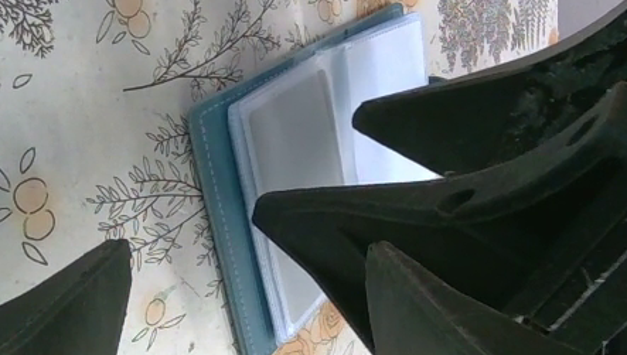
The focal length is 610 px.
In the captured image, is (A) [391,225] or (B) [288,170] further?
(B) [288,170]

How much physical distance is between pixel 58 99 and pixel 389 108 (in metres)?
0.132

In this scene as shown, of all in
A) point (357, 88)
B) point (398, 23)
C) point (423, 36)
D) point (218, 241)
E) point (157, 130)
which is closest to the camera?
point (157, 130)

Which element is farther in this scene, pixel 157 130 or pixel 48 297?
pixel 157 130

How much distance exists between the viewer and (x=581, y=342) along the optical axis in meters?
0.146

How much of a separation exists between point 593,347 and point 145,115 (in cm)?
13.2

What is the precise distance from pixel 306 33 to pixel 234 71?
0.048 metres

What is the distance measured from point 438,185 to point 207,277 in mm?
89

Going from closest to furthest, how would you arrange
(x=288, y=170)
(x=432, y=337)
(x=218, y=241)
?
(x=432, y=337)
(x=218, y=241)
(x=288, y=170)

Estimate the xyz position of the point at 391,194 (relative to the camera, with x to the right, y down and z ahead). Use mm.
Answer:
(20, 4, 163)

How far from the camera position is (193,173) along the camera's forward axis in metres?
0.195

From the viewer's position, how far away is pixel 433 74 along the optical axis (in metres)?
0.358

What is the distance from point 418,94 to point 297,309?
0.311 ft

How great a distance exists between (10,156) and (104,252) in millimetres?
38

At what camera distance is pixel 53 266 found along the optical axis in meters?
0.153

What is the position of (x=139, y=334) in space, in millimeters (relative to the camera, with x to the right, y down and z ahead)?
(-53, 48, 181)

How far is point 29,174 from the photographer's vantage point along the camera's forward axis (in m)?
0.145

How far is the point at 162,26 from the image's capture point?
0.178 metres

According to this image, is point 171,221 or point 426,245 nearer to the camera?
point 426,245

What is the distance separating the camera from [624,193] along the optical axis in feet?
0.376

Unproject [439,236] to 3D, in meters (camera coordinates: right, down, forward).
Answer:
(0.030, 0.014, 0.151)

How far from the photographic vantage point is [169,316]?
0.191 m

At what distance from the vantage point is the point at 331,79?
0.250m
